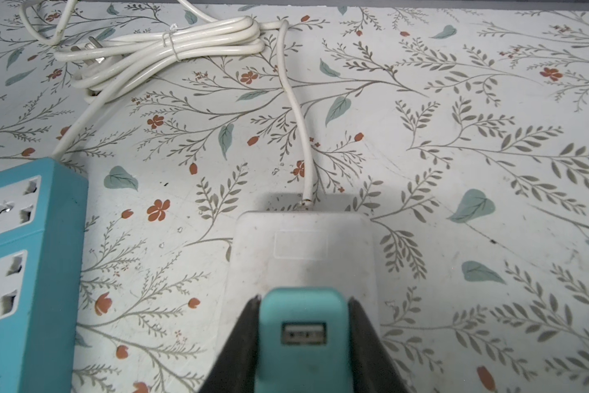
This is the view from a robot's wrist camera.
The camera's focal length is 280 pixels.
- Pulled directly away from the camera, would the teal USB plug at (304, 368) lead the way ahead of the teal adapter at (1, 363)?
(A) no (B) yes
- A
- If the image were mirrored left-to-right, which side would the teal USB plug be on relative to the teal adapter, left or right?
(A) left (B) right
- A
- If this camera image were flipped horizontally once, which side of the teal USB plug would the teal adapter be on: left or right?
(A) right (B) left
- A
